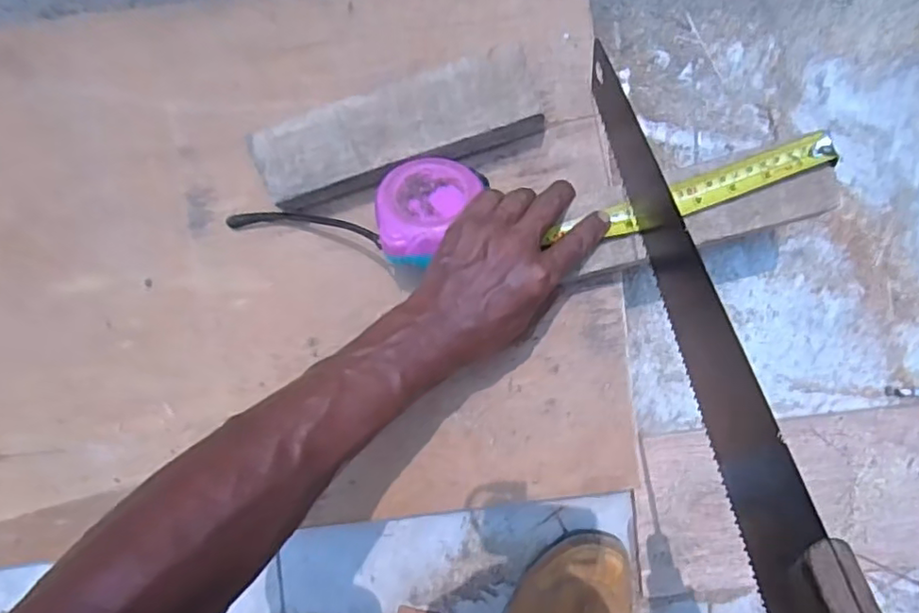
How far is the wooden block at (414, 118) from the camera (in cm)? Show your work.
Opposite edges: (258, 174), (535, 85)
Real size ~ 20.9 cm
Apparent size = sqrt((535 - 258)**2 + (174 - 85)**2) = 291 px
Focal length ~ 610 px
Depth = focal length * real size / apparent size = 610 * 20.9 / 291 = 43.8 cm
